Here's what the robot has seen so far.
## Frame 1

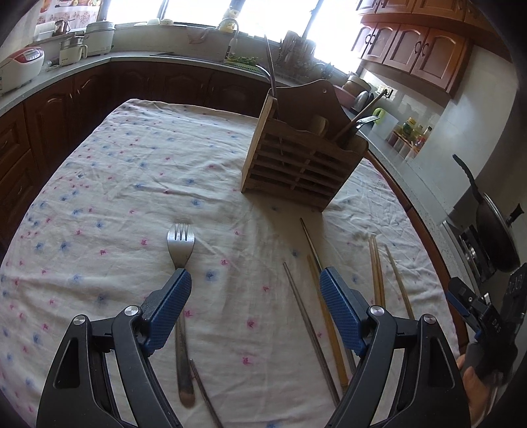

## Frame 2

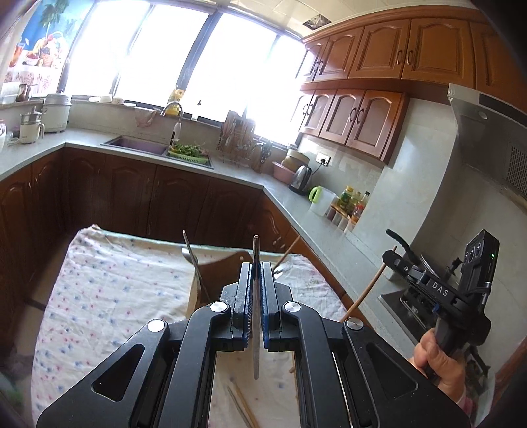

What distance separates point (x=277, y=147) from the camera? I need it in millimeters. The camera is 1809 millimeters from point (x=277, y=147).
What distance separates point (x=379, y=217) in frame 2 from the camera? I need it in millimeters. 869 millimeters or so.
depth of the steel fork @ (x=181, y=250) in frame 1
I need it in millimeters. 186 millimeters, roughly.
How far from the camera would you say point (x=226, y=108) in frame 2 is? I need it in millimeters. 1710 millimeters or so.
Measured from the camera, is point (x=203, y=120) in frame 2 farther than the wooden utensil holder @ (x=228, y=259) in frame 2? Yep
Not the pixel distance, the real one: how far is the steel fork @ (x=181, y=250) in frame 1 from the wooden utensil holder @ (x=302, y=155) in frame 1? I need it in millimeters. About 182 millimeters, straight-line.
